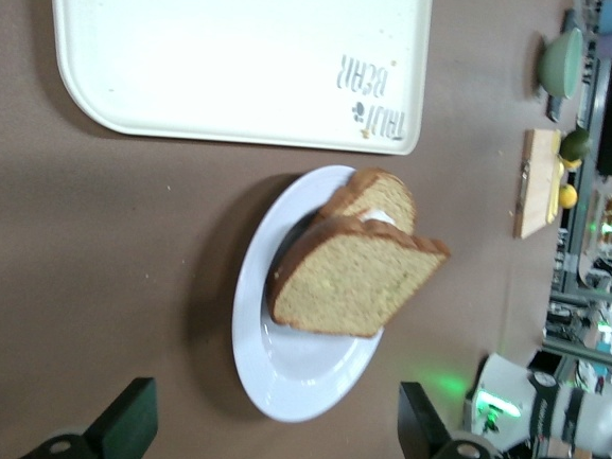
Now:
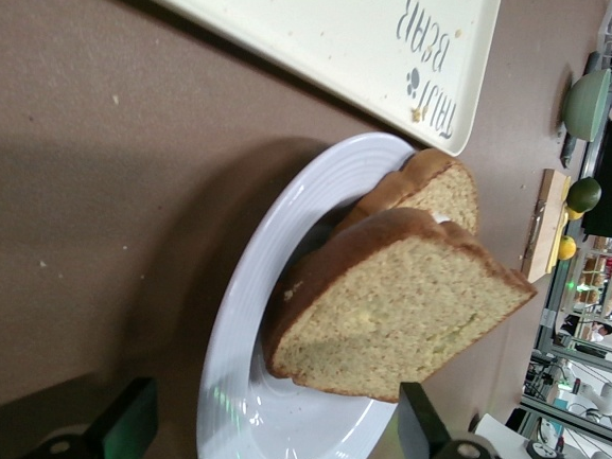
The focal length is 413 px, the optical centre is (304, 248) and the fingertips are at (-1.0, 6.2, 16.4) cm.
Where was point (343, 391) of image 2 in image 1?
[326, 331]
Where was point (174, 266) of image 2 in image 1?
[211, 264]
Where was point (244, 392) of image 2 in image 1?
[259, 338]
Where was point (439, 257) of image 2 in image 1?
[362, 243]
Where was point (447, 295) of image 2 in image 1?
[377, 263]
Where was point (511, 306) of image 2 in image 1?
[434, 265]
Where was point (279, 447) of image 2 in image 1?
[291, 372]
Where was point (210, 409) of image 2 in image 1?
[240, 350]
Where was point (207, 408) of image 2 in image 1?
[238, 349]
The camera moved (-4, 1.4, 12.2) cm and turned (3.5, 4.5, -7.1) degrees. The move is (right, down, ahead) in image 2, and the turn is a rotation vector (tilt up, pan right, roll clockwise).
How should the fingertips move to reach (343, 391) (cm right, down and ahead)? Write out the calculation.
Match in image 1: (326, 331)
Lens distortion: small
Corrected for the turn = (326, 331) rotated by (-3.5, -4.5, 7.1) degrees = (282, 358)
Shift in x = 282 - 343 = -61 px
Pixels from centre = 282 - 304 = -22 px
Depth = (focal length · move right - pixels from centre · move ahead) / shift = (413 · (-4) - (-22) · 12.2) / (-61) = (-1652 - (-268.4)) / (-61) = -1383.6 / (-61) = 22.7 cm
Right of the camera = (x - centre x) · depth / focal length = (343 - 304) · 22.7 / 413 = 2.1 cm
Down from the camera = (y - centre y) · depth / focal length = (391 - 248) · 22.7 / 413 = 7.9 cm
Offset = (right, down, depth) - fingertips = (2.1, 7.9, 22.7) - (-1.0, 6.2, 16.4) = (3.1, 1.7, 6.3) cm
Would closing now pinch that exact spot? no
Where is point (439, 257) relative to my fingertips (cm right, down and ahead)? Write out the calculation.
Match in image 1: (362, 243)
Lens distortion: small
Corrected for the turn = (362, 243) rotated by (-3.5, -4.5, 7.1) degrees = (328, 273)
Shift in x = 328 - 439 = -111 px
Pixels from centre = 328 - 304 = 24 px
Depth = (focal length · move right - pixels from centre · move ahead) / shift = (413 · (-4) - 24 · 12.2) / (-111) = (-1652 - 292.8) / (-111) = -1944.8 / (-111) = 17.5 cm
Right of the camera = (x - centre x) · depth / focal length = (439 - 304) · 17.5 / 413 = 5.7 cm
Down from the camera = (y - centre y) · depth / focal length = (257 - 248) · 17.5 / 413 = 0.4 cm
Offset = (right, down, depth) - fingertips = (5.7, 0.4, 17.5) - (-1.0, 6.2, 16.4) = (6.7, -5.8, 1.1) cm
Would closing now pinch that exact spot? no
